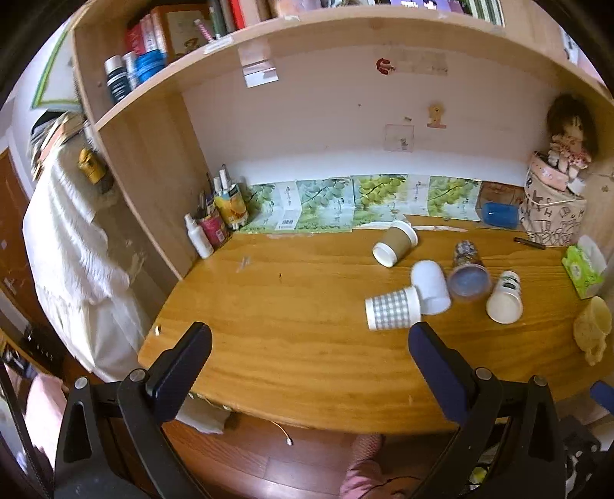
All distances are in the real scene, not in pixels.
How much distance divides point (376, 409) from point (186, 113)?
31.66 inches

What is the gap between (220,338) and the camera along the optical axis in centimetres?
42.4

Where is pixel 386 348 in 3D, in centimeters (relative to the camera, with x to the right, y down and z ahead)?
(13.0, 15.2, 35.2)

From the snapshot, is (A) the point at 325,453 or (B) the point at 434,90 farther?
(A) the point at 325,453

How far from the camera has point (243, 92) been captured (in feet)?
1.539

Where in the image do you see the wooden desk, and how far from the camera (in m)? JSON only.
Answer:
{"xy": [291, 338], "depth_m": 0.401}

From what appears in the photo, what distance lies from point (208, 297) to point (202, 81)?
546mm

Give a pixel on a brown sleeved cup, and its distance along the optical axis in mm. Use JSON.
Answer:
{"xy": [395, 243], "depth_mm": 448}

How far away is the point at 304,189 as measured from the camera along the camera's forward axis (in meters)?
0.645

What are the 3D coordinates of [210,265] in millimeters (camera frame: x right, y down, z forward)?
(-258, 24, 593)

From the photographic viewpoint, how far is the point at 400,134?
474mm

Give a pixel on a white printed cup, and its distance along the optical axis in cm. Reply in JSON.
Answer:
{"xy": [506, 297], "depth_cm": 29.3}

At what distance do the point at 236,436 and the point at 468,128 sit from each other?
143.2 centimetres

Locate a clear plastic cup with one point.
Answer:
[467, 270]

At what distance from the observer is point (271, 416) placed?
302 millimetres

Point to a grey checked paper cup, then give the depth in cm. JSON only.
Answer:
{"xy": [391, 309], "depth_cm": 34.1}

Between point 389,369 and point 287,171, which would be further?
point 287,171

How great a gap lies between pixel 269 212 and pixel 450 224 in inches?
20.88

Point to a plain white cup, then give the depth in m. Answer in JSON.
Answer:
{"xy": [431, 286], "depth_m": 0.356}

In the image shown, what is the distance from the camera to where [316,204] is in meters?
0.673

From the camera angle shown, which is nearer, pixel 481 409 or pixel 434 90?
pixel 481 409

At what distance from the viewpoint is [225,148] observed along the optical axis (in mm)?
595

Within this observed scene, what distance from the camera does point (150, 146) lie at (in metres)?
0.423
